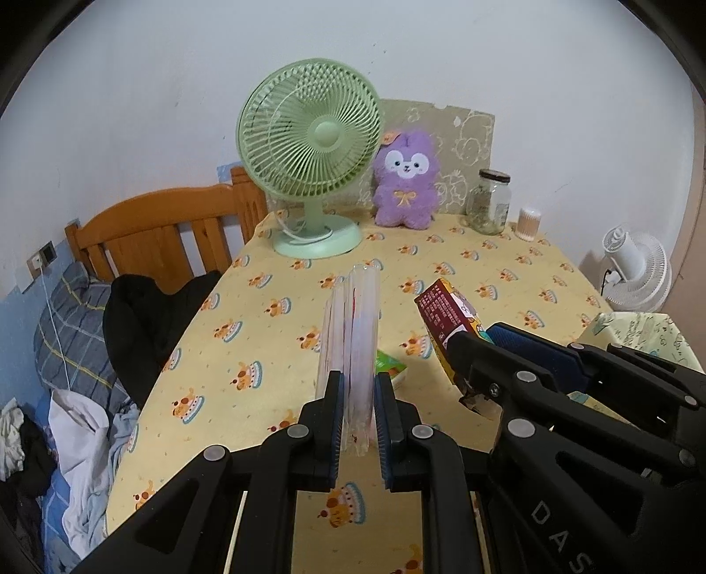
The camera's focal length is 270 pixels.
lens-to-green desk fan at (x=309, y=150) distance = 12 inches
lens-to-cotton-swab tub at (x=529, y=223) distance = 20 inches
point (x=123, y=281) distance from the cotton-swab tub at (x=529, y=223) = 41 inches
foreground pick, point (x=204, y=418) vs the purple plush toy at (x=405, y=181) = point (x=204, y=418)
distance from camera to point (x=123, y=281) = 21 inches
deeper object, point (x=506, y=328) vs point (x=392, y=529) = point (x=392, y=529)
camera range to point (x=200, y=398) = 10 inches
